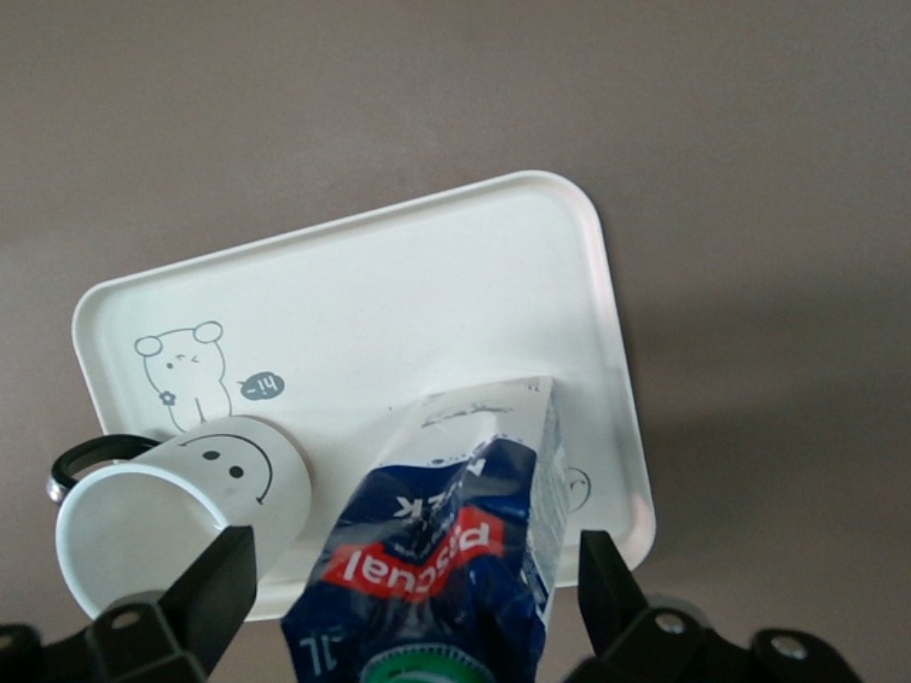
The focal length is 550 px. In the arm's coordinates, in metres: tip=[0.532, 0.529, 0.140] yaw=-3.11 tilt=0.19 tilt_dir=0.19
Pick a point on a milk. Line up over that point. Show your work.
Milk: pixel (443, 541)
Going straight down, the gripper lands at: (422, 544)
Gap right in the picture ≈ 0.010 m
Gap up in the picture ≈ 0.011 m
Picture right, in the arm's axes = (cos(yaw), sin(yaw)) = (cos(-3.11), sin(-3.11)) = (-1.000, -0.032)
Picture up, in the arm's axes = (-sin(yaw), cos(yaw)) = (0.032, -1.000)
Move = gap right × picture right + gap up × picture up = 0.010 × (-1.000, -0.032) + 0.011 × (0.032, -1.000) = (-0.010, -0.011) m
New position = tip + move = (0.532, 0.529) + (-0.010, -0.011) = (0.522, 0.518) m
Length of the move = √((-0.010)² + (-0.011)²) = 0.015 m
Lined up already (within 0.02 m)? 0.015 < 0.02, so yes
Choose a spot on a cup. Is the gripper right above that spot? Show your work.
Cup: pixel (171, 512)
Going straight down, the gripper lands at: (422, 544)
Gap right in the picture ≈ -0.179 m
Gap up in the picture ≈ -0.058 m, ignoring height (the point only appears above the landing spot because of the viewpoint)
Picture right, in the arm's axes = (cos(yaw), sin(yaw)) = (cos(-3.11), sin(-3.11)) = (-1.000, -0.032)
Picture up, in the arm's axes = (-sin(yaw), cos(yaw)) = (0.032, -1.000)
Move = gap right × picture right + gap up × picture up = -0.179 × (-1.000, -0.032) + (-0.058) × (0.032, -1.000) = (0.177, 0.064) m
New position = tip + move = (0.532, 0.529) + (0.177, 0.064) = (0.709, 0.593) m
Length of the move = √(0.177² + 0.064²) = 0.188 m
Lined up (within 0.02 m)? 0.188 ≥ 0.02, so no
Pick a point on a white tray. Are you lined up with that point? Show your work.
White tray: pixel (427, 285)
Going straight down, the gripper lands at: (422, 544)
Gap right in the picture ≈ -0.030 m
Gap up in the picture ≈ 0.071 m
Picture right, in the arm's axes = (cos(yaw), sin(yaw)) = (cos(-3.11), sin(-3.11)) = (-1.000, -0.032)
Picture up, in the arm's axes = (-sin(yaw), cos(yaw)) = (0.032, -1.000)
Move = gap right × picture right + gap up × picture up = -0.030 × (-1.000, -0.032) + 0.071 × (0.032, -1.000) = (0.032, -0.070) m
New position = tip + move = (0.532, 0.529) + (0.032, -0.070) = (0.564, 0.459) m
Length of the move = √(0.032² + (-0.070)²) = 0.077 m
Lined up (within 0.02 m)? 0.077 ≥ 0.02, so no
